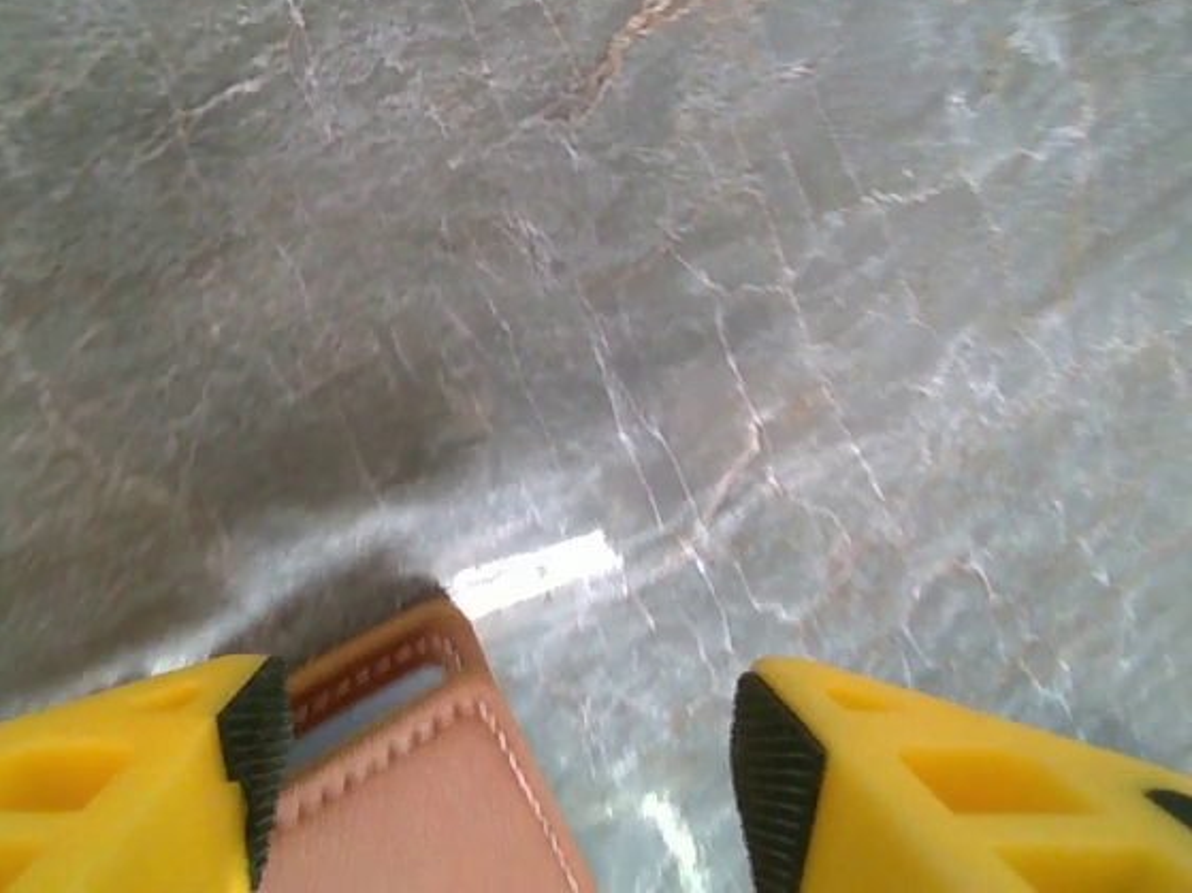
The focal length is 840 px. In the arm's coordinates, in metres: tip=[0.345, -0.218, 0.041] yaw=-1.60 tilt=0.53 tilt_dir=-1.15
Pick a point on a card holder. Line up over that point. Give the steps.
Card holder: pixel (416, 791)
Where the gripper would land: (449, 625)
Error right in the image ≈ -0.010 m
Error up in the image ≈ -0.013 m
Image right, in the arm's axes = (cos(yaw), sin(yaw)) = (cos(-1.60), sin(-1.60)) = (-0.029, -1.000)
Image up, in the arm's axes = (-sin(yaw), cos(yaw)) = (1.000, -0.029)
Move = error right · image right + error up · image up = -0.010 · (-0.029, -1.000) + (-0.013) · (1.000, -0.029) = (-0.013, 0.010) m
New position = tip + move = (0.345, -0.218) + (-0.013, 0.010) = (0.332, -0.208) m
Length of the move = √((-0.013)² + 0.010²) = 0.016 m
Lined up before moving (within 0.02 m)? 0.016 < 0.02, so yes
